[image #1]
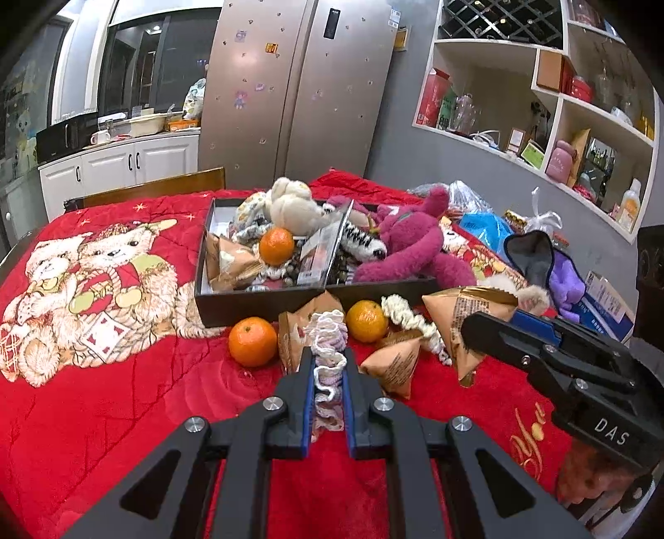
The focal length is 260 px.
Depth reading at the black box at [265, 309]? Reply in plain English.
About 8.4 inches from the camera.
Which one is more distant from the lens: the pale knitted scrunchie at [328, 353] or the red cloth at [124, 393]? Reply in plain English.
The red cloth is more distant.
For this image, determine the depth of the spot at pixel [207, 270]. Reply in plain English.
9.8 inches, roughly.
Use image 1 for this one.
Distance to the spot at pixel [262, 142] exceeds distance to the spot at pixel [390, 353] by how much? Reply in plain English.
35.0 inches behind.
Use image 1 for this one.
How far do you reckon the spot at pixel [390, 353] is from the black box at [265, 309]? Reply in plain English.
Best guess: 4.3 inches.
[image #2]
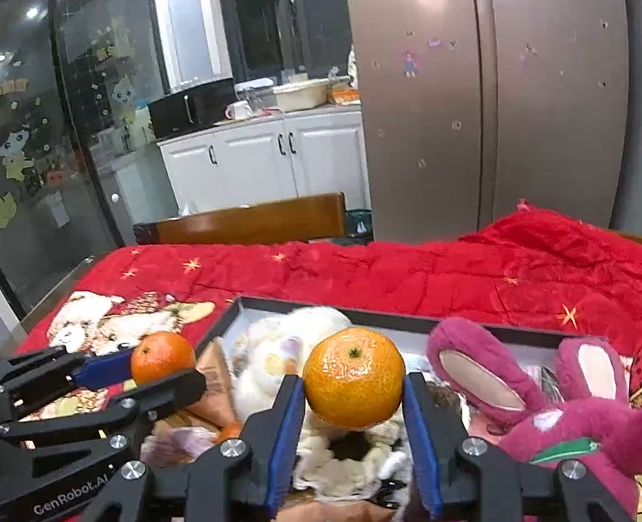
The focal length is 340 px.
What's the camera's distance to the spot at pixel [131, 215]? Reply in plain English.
75.6 inches, roughly.
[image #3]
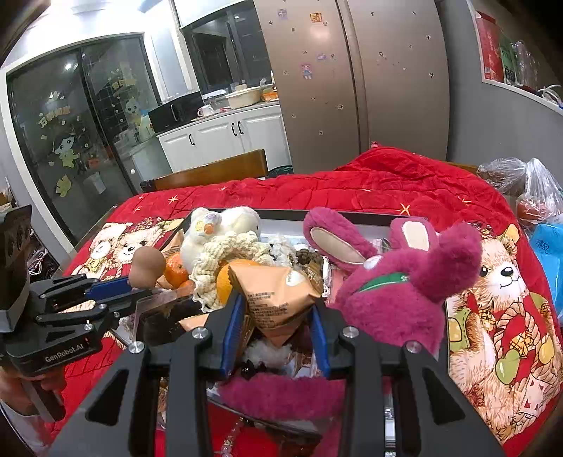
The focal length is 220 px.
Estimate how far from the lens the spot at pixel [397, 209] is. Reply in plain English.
10.5 inches.
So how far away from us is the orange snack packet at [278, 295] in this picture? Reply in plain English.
3.8 inches.
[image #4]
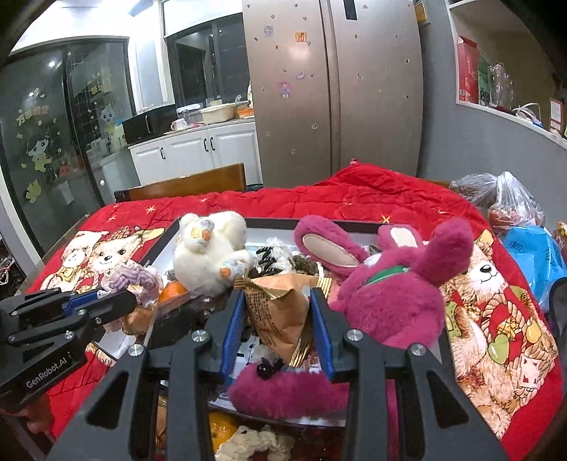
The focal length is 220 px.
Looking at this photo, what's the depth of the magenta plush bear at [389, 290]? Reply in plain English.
4.8 inches from the camera.
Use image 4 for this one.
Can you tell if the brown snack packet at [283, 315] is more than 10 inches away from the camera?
no
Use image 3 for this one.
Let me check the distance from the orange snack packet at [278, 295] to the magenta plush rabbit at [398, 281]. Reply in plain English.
Close to 2.8 inches.
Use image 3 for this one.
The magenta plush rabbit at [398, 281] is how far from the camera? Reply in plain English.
Looks like 4.3 inches.
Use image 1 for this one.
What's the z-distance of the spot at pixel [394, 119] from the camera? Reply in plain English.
Looks like 43.5 inches.
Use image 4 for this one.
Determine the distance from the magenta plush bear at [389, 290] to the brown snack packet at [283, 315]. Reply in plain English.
I get 2.8 inches.
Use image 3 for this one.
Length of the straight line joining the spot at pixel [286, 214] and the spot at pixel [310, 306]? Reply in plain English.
Estimated: 6.9 inches.
